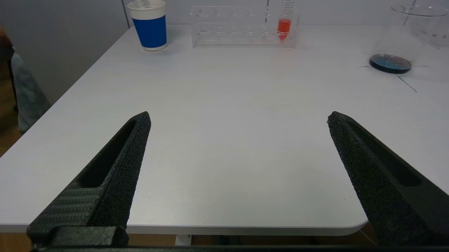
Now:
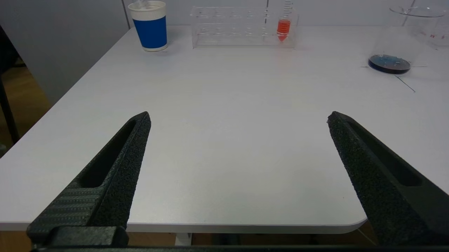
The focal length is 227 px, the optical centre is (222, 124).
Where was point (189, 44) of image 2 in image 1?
[189, 43]
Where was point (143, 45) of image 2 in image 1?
[142, 45]
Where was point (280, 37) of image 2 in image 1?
[281, 37]
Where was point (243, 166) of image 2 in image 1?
[243, 167]
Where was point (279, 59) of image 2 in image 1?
[279, 58]
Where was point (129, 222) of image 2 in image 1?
[128, 223]
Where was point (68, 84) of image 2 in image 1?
[68, 83]
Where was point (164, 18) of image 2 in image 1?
[163, 17]
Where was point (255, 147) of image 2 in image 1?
[255, 148]
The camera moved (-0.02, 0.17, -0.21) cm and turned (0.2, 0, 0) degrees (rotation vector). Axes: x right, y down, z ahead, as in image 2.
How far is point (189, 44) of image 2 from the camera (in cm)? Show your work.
Same point in image 1: (189, 43)
Lens distortion: small
With the camera's turn undone = (189, 43) rotated by (-0.2, 0, 0) degrees = (189, 44)
Parallax in x = 189 - 189 = 0 px, too small to triangulate
Depth ~ 55.3 cm
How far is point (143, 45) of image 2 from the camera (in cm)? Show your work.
Same point in image 1: (142, 45)
Lens distortion: small
With the camera's turn undone = (142, 45) rotated by (-0.2, 0, 0) degrees = (142, 46)
Parallax in x = 142 - 143 = -1 px, too small to triangulate
Depth ~ 51.8 cm
